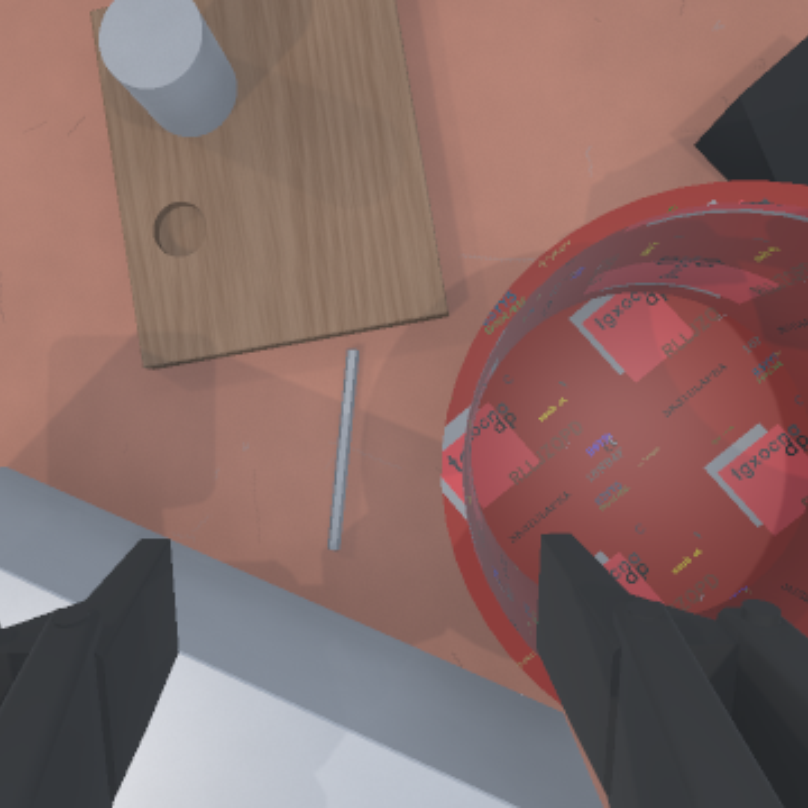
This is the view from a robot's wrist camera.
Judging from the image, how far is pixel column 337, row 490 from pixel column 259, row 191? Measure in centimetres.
10.3 cm
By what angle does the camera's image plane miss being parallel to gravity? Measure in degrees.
87°
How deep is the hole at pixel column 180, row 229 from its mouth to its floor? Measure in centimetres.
0.5 cm
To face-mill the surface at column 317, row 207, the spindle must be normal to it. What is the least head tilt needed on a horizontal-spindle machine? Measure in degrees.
90°
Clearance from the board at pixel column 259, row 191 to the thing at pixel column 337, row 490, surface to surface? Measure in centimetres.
0.5 cm
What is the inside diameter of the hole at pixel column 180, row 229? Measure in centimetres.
1.9 cm
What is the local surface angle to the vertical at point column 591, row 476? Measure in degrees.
90°
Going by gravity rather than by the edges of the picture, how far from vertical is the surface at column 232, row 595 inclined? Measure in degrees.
0°
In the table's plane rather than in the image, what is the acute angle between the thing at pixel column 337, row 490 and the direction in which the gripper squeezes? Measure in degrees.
83°
